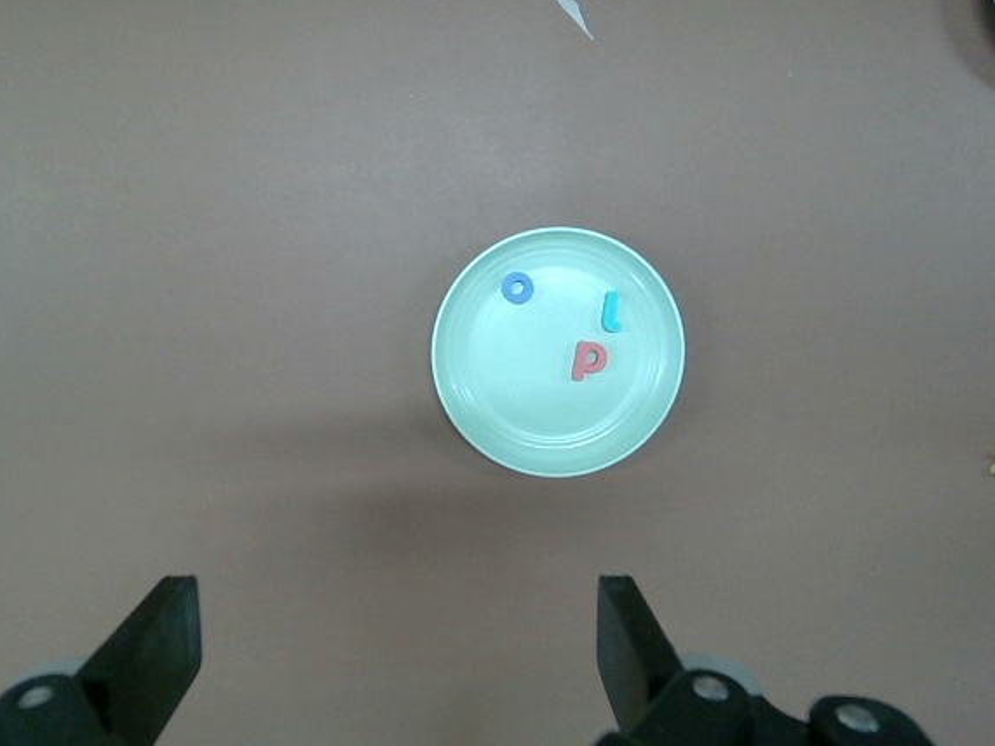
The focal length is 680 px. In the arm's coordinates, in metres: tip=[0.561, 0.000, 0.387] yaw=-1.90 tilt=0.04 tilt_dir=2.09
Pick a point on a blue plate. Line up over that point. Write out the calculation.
Blue plate: at (560, 337)
Spot straight below the gripper: (443, 357)
Gap right in the picture: about 0.094 m
Gap up in the picture: about 0.013 m
Picture right, in the arm's axes = (cos(yaw), sin(yaw)) = (cos(-1.90), sin(-1.90)) = (-0.323, -0.946)
Picture up, in the arm's axes = (-sin(yaw), cos(yaw)) = (0.946, -0.323)
Move = gap right * picture right + gap up * picture up = 0.094 * (-0.323, -0.946) + 0.013 * (0.946, -0.323) = (-0.018, -0.093) m
Target = tip + move = (0.561, 0.000) + (-0.018, -0.093) = (0.543, -0.093) m
Distance to move = sqrt((-0.018)^2 + (-0.093)^2) = 0.095 m
Lined up already (within 0.02 m)? 0.095 >= 0.02, so no
